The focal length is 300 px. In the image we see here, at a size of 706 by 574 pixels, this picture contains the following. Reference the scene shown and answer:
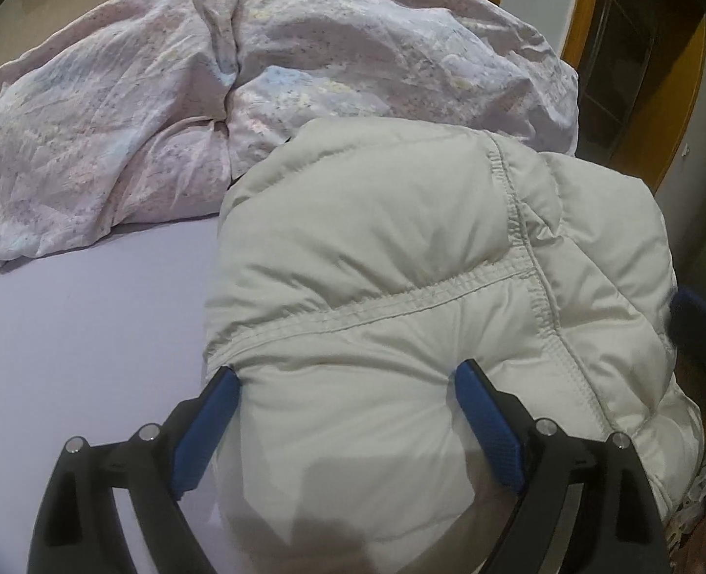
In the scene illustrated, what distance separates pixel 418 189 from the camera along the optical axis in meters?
0.117

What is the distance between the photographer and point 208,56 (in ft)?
0.742

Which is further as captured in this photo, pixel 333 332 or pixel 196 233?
pixel 196 233

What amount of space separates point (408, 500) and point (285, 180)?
140 millimetres

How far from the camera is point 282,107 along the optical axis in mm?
265

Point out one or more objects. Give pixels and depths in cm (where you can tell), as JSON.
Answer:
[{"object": "pale grey puffy jacket", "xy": [400, 245], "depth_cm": 11.4}, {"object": "lilac bed sheet", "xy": [82, 338]}, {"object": "crumpled pink patterned duvet", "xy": [204, 94], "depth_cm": 25.5}]

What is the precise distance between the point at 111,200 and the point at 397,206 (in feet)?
1.043

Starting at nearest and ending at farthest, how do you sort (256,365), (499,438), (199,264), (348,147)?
1. (499,438)
2. (256,365)
3. (348,147)
4. (199,264)

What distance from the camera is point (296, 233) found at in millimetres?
118

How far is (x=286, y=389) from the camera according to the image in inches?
4.00

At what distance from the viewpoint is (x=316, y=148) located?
13.1 centimetres

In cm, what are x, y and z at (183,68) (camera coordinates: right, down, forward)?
(-17.9, -23.3, 21.8)

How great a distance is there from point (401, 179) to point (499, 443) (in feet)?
0.341

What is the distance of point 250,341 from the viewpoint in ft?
0.360

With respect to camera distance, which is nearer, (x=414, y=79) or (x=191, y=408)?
(x=191, y=408)

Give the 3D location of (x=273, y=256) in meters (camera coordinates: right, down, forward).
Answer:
(-0.031, -0.012, 0.116)

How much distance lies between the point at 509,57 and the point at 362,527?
50.5 cm

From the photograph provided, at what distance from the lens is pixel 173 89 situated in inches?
8.92
